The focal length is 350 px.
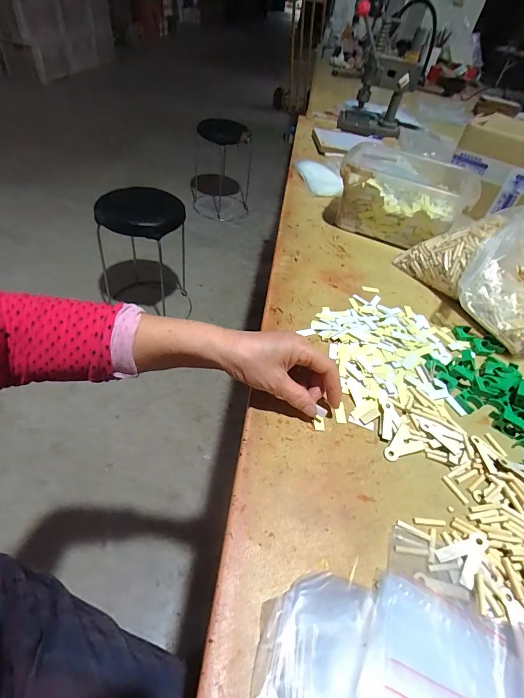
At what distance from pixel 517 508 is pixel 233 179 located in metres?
2.282

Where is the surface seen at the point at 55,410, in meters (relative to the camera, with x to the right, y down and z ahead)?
(-0.640, 0.190, 1.082)

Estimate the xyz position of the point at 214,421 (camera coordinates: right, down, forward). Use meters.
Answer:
(-0.156, 0.236, 1.144)

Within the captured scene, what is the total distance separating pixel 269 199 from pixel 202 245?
0.600m

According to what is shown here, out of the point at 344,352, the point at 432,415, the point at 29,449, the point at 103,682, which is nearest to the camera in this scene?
the point at 103,682

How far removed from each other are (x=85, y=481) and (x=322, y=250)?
0.886 meters

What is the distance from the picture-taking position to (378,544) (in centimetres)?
30.4

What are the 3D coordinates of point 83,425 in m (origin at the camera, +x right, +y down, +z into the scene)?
(-0.553, 0.235, 1.083)

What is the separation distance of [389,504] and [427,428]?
10.2cm

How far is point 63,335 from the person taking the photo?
327 millimetres

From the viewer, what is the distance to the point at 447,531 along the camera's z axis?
0.318 m

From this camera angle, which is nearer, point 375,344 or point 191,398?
point 375,344

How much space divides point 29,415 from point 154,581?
611 millimetres

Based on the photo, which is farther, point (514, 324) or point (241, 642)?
point (514, 324)

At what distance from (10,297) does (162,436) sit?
2.746ft

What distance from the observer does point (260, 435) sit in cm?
35.6

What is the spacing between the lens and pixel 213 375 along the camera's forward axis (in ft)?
4.157

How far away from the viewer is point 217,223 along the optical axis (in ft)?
6.361

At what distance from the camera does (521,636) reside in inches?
10.40

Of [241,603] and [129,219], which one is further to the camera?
[129,219]

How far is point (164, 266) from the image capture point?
1.622m

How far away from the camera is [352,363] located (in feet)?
1.437

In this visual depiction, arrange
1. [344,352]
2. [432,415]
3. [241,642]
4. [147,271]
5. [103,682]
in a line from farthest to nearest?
[147,271] > [344,352] > [432,415] > [103,682] > [241,642]
